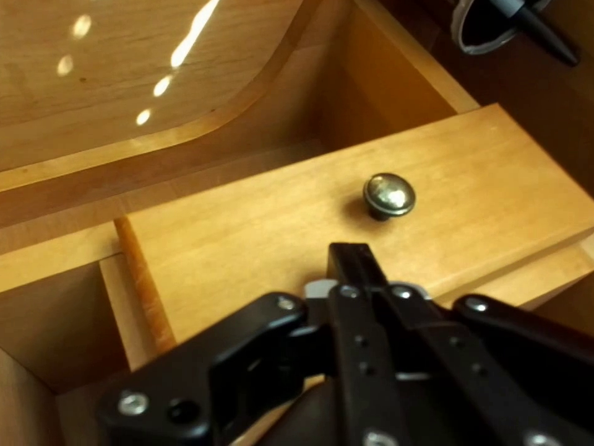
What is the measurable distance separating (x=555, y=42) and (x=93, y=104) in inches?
12.26

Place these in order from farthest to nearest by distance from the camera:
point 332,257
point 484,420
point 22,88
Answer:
point 22,88, point 332,257, point 484,420

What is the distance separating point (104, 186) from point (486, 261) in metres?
0.296

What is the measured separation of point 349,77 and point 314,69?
31mm

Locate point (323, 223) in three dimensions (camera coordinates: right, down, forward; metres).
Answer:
(0.011, 0.000, 0.195)

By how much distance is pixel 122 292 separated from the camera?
0.184 m

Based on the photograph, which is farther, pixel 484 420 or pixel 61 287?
pixel 61 287

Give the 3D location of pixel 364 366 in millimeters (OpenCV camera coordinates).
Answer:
(13, 28, 90)

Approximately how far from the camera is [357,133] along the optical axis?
38.4 centimetres

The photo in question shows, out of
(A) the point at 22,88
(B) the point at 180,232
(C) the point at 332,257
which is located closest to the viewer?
(C) the point at 332,257

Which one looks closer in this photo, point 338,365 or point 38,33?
point 338,365

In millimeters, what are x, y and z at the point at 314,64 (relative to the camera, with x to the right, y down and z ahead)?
(13, -129, 373)

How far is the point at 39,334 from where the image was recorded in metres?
0.211

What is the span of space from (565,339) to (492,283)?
0.343 ft

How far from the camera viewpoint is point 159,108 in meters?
0.348

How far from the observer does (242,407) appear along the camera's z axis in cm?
10.6

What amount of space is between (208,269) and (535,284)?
15.0cm

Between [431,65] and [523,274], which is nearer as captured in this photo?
[523,274]

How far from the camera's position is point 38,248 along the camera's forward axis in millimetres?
187

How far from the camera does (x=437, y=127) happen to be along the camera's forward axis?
240 mm

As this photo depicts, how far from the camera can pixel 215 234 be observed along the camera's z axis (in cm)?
18.4

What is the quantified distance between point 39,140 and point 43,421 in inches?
7.59

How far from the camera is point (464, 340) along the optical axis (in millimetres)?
101
